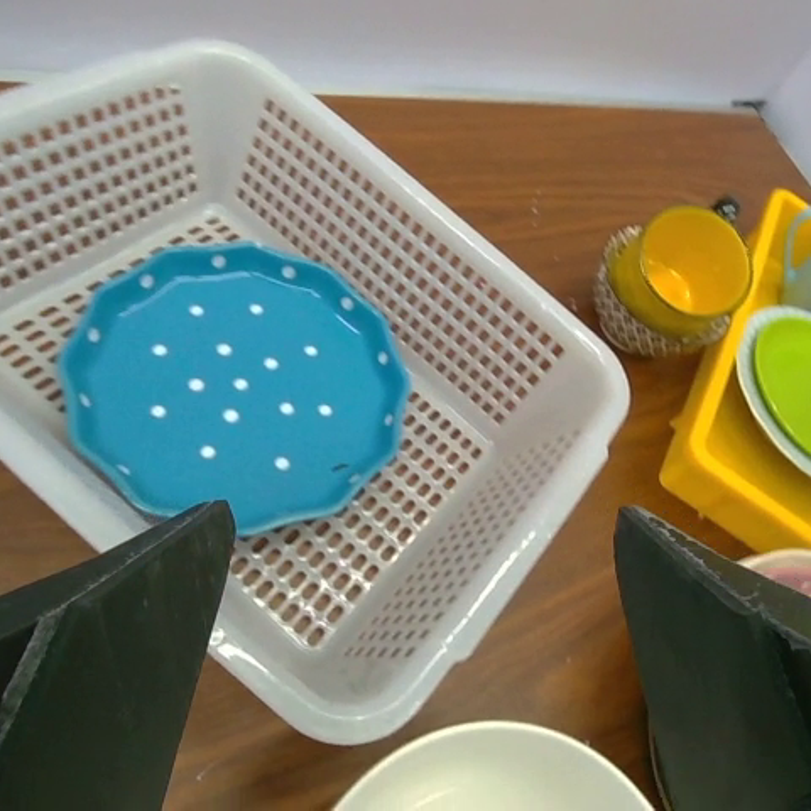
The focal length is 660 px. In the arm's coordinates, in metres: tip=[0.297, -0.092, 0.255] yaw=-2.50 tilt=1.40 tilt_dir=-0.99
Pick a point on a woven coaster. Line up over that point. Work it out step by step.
Woven coaster: at (620, 328)
Where the gripper would land: (293, 687)
Offset right in the image ≈ 0.211 m
Offset up in the image ≈ 0.261 m
Image right, in the arm's axes = (cos(yaw), sin(yaw)) = (cos(-2.50), sin(-2.50)) = (-0.801, -0.598)
Image up, in the arm's axes = (-sin(yaw), cos(yaw)) = (0.598, -0.801)
Move = offset right × image right + offset up × image up = 0.211 × (-0.801, -0.598) + 0.261 × (0.598, -0.801) = (-0.013, -0.335) m
Goal = tip + move = (0.297, -0.092) + (-0.013, -0.335) = (0.284, -0.427) m
Length of the move = √((-0.013)² + (-0.335)²) = 0.335 m
Lined up before moving (within 0.02 m)? 0.335 ≥ 0.02, so no
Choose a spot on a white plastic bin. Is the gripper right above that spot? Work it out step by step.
White plastic bin: at (46, 186)
Where the gripper would land: (293, 687)
Offset right in the image ≈ -0.173 m
Offset up in the image ≈ 0.241 m
Image right, in the arm's axes = (cos(yaw), sin(yaw)) = (cos(-2.50), sin(-2.50)) = (-0.801, -0.598)
Image up, in the arm's axes = (-sin(yaw), cos(yaw)) = (0.598, -0.801)
Move = offset right × image right + offset up × image up = -0.173 × (-0.801, -0.598) + 0.241 × (0.598, -0.801) = (0.283, -0.090) m
Goal = tip + move = (0.297, -0.092) + (0.283, -0.090) = (0.580, -0.182) m
Length of the move = √(0.283² + (-0.090)²) = 0.297 m
Lined up (within 0.02 m)? 0.297 ≥ 0.02, so no
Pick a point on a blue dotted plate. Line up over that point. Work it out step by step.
Blue dotted plate: at (230, 372)
Where the gripper would land: (293, 687)
Offset right in the image ≈ -0.062 m
Offset up in the image ≈ 0.173 m
Image right, in the arm's axes = (cos(yaw), sin(yaw)) = (cos(-2.50), sin(-2.50)) = (-0.801, -0.598)
Image up, in the arm's axes = (-sin(yaw), cos(yaw)) = (0.598, -0.801)
Move = offset right × image right + offset up × image up = -0.062 × (-0.801, -0.598) + 0.173 × (0.598, -0.801) = (0.153, -0.101) m
Goal = tip + move = (0.297, -0.092) + (0.153, -0.101) = (0.450, -0.193) m
Length of the move = √(0.153² + (-0.101)²) = 0.183 m
Lined up before moving (within 0.02 m)? 0.183 ≥ 0.02, so no
